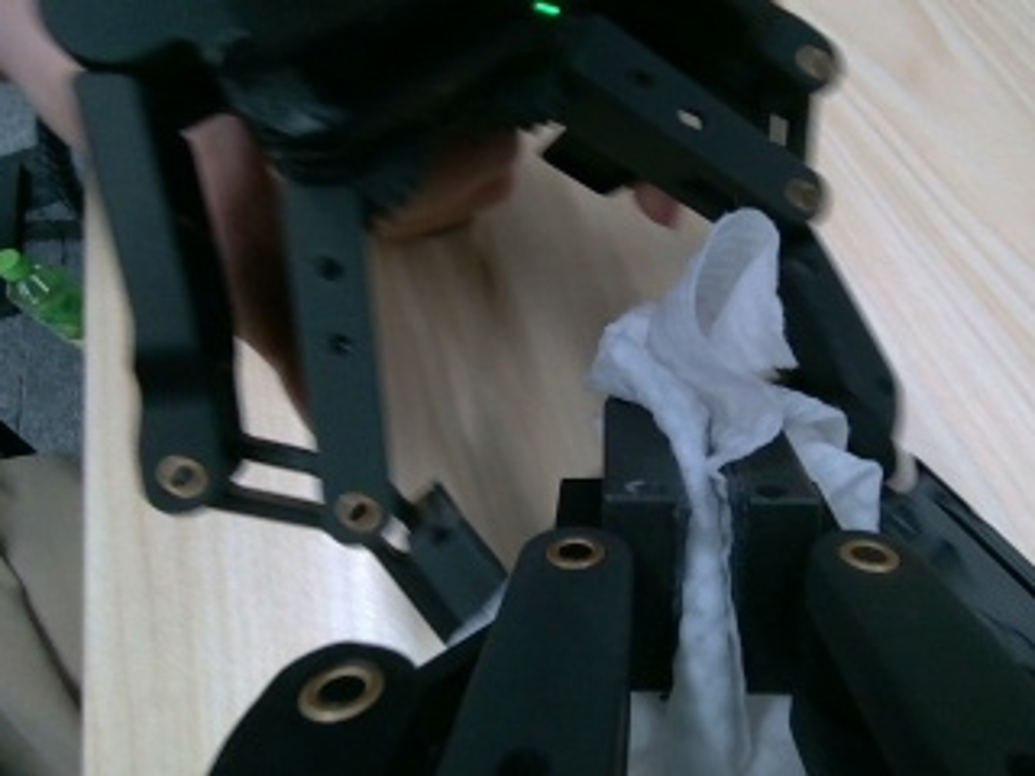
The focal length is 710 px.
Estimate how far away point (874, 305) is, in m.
0.173
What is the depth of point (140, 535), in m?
0.152
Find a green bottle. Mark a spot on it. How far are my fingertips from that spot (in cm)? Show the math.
Where the fingertips would meet: at (666, 429), depth ≈ 11.2 cm
Green bottle: at (40, 292), depth ≈ 82.5 cm
Forward = object depth − fingertip depth = 82.5 − 11.2 = 71.3 cm
Right of the fingertips ≈ -68.3 cm
Down from the fingertips ≈ -11.9 cm
Straight-line distance = √(forward² + right² + down²) = √(71.3² + (-68.3)² + (-11.9)²) = 99.4 cm
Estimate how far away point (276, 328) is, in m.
0.109
